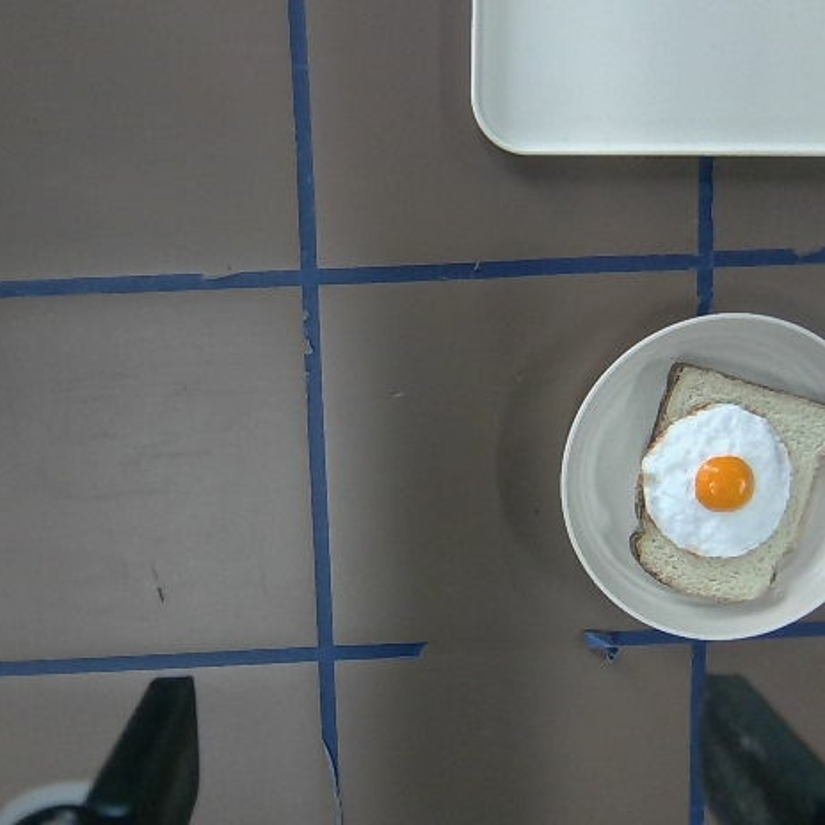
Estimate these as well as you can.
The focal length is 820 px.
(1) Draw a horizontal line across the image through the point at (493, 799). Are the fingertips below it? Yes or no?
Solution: no
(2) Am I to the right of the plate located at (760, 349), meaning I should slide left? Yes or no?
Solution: no
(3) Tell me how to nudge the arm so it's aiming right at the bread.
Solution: right by 0.245m and up by 0.008m
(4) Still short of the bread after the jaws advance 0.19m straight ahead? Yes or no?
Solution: yes
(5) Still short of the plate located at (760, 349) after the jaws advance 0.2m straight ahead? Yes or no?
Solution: yes
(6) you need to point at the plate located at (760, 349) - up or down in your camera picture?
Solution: up
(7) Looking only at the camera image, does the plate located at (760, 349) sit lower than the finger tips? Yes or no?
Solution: no
